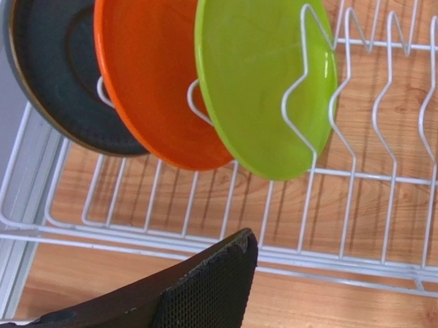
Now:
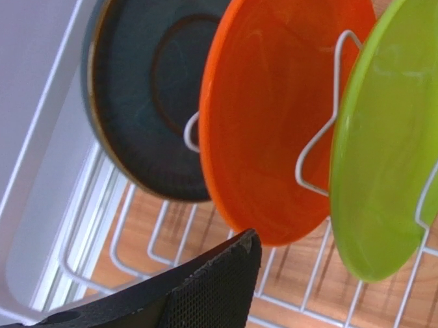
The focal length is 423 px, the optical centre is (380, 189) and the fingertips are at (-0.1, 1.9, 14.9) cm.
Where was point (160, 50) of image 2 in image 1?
[71, 30]
